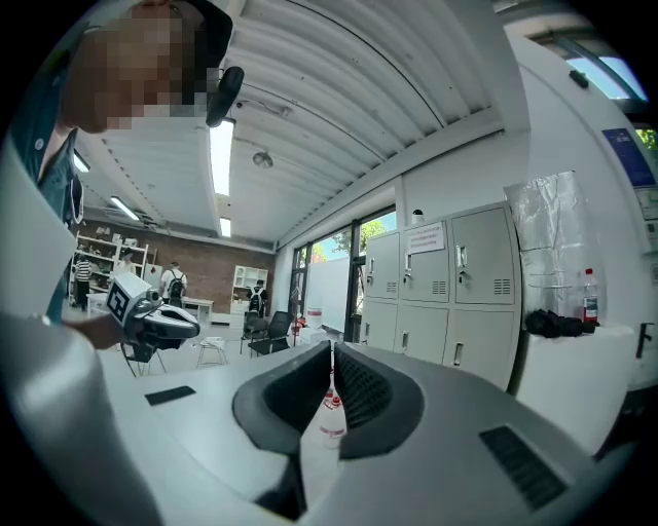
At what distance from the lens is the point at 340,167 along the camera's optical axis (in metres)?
1.863

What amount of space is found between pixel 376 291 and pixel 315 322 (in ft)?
4.697

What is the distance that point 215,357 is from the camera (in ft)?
7.274

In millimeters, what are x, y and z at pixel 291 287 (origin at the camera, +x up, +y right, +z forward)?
(-684, -1149, 4502)

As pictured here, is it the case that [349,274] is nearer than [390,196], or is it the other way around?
[390,196]

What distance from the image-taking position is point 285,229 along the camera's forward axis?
4.107m

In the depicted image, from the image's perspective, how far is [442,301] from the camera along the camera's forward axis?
0.677 meters

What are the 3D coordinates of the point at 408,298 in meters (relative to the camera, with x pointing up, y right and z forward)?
(-0.202, 0.460, 0.845)

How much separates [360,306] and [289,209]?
231.9cm

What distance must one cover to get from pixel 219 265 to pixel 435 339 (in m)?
5.371

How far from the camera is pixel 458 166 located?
3.389 ft

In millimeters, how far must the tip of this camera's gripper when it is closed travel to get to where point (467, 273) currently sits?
820

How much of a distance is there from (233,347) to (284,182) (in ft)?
11.230

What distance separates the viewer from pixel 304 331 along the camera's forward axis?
2153mm

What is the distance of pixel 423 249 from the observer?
819 mm

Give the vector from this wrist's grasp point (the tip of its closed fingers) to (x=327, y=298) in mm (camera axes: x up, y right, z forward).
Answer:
(-616, -48, 2872)

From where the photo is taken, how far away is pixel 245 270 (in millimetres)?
4578

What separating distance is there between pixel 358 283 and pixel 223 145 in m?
2.413

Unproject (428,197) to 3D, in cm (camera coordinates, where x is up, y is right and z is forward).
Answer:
(63.8, 93.9, 128.3)

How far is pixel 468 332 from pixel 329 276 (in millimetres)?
2585

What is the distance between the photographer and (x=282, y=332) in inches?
98.24

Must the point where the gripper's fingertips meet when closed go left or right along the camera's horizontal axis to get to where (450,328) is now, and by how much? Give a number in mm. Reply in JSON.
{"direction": "right", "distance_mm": 590}

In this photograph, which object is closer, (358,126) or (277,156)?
(358,126)

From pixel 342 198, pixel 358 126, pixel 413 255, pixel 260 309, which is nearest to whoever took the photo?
pixel 413 255

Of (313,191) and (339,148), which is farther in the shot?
(313,191)

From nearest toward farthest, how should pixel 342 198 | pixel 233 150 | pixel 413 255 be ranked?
pixel 413 255 → pixel 233 150 → pixel 342 198

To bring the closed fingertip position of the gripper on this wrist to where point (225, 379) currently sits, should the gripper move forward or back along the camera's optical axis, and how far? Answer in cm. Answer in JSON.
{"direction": "back", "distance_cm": 6.0}
